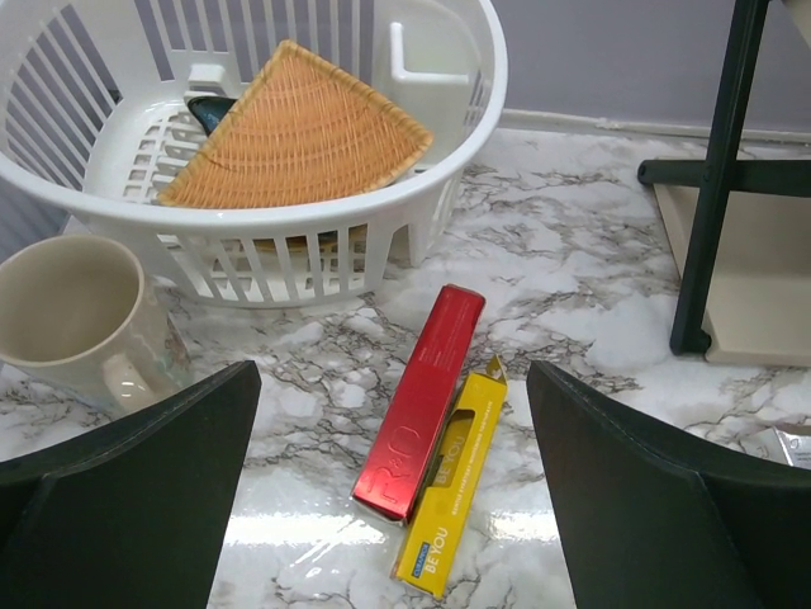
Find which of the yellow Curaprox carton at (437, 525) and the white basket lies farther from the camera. the white basket
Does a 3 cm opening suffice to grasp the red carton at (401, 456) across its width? no
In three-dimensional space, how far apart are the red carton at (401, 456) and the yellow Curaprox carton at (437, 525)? 5.3 cm
